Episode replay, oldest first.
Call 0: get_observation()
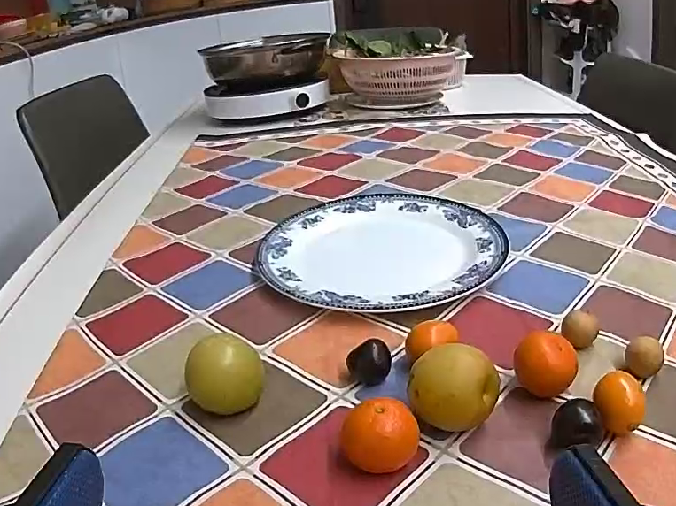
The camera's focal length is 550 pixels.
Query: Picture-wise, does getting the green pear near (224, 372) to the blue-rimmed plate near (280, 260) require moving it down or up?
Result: Up.
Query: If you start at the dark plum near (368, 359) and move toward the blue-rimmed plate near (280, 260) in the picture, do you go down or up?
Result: Up.
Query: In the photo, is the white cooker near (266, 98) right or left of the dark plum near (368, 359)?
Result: Left.
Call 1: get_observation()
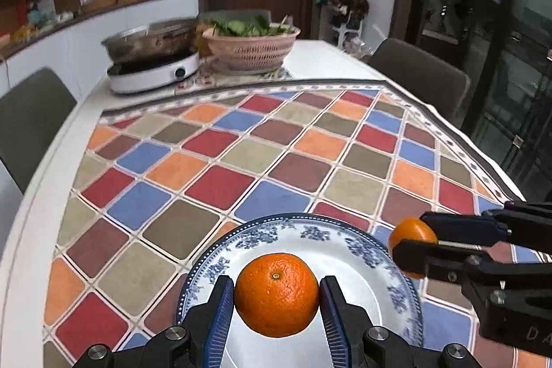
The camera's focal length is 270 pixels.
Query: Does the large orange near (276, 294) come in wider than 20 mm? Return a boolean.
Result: True
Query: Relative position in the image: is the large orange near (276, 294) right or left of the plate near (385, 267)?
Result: Left.
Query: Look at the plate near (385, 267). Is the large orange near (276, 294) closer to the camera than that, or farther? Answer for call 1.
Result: Closer.
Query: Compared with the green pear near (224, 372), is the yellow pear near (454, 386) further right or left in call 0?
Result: Right.
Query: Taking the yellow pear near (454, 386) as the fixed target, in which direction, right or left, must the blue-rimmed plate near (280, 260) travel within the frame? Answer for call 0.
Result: Right.
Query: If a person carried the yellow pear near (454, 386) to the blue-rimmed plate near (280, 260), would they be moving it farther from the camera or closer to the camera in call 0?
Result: Farther.
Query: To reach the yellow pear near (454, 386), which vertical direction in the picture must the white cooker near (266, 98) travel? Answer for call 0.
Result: Down.
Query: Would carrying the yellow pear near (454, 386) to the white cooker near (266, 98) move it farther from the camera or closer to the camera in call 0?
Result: Farther.
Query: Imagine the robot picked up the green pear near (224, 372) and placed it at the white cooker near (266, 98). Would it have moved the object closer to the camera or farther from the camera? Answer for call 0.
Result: Farther.
